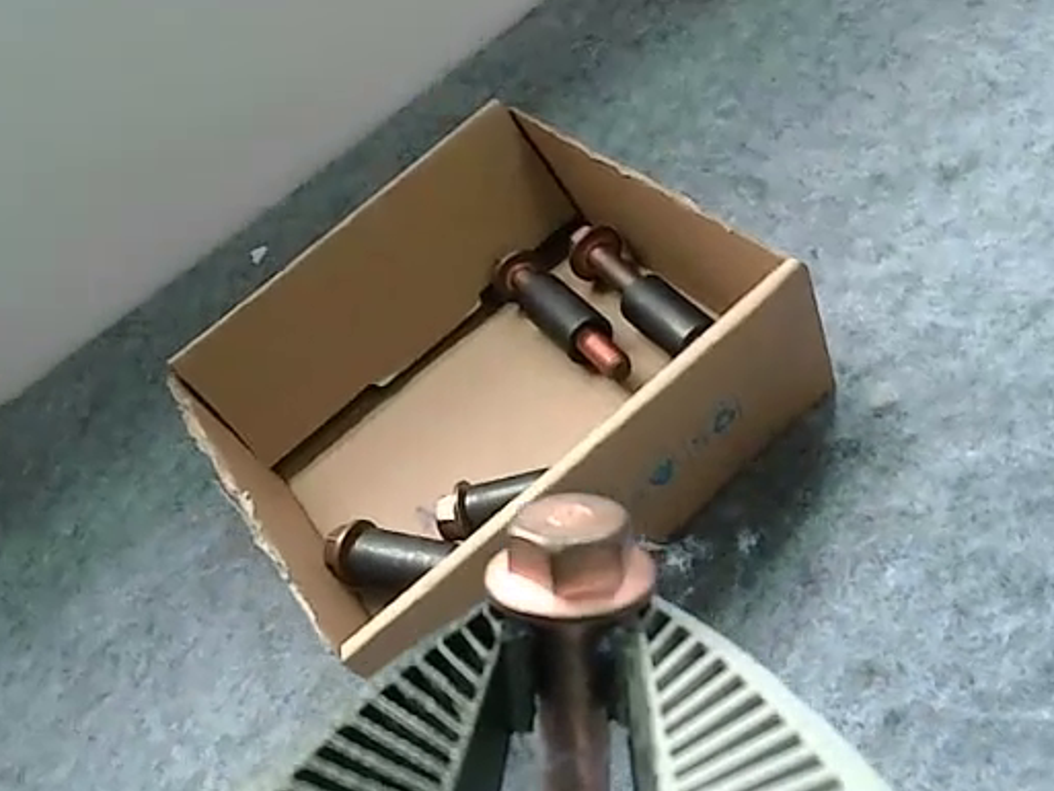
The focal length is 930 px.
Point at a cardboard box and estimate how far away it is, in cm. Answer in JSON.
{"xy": [360, 387], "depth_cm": 33.3}
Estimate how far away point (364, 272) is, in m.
0.322
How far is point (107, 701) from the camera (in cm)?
30.2
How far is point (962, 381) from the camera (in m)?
0.259
